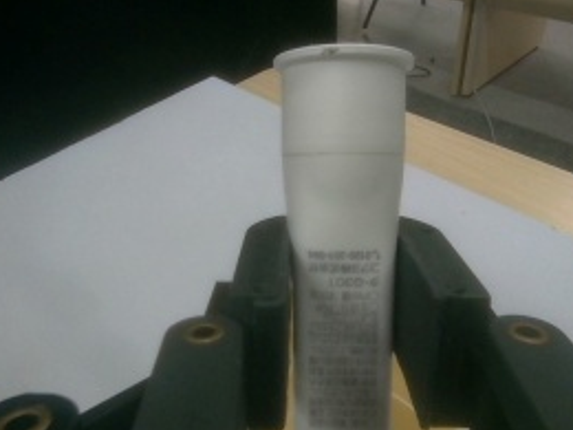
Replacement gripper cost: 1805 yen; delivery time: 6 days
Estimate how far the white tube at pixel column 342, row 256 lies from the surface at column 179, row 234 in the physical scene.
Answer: 30.8 centimetres
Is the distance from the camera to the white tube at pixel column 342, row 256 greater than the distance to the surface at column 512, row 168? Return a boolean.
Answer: False
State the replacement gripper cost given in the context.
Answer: 1805 yen
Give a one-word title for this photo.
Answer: Grasp
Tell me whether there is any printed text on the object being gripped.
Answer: Yes, there is printed text on it.
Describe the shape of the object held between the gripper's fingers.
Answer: A long tube with a flared rim
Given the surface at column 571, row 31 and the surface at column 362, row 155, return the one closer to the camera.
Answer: The surface at column 362, row 155
